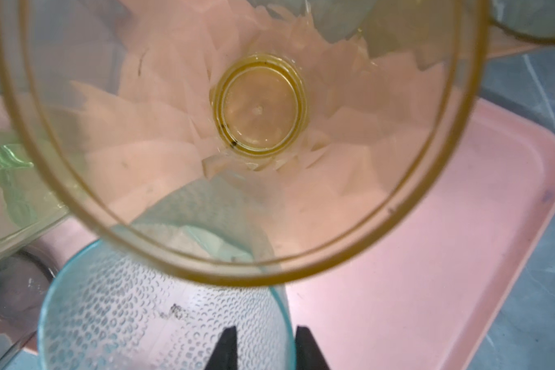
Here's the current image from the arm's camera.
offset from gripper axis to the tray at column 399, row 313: Right by 104 millimeters, down by 87 millimeters.
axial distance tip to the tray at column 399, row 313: 82 millimeters.
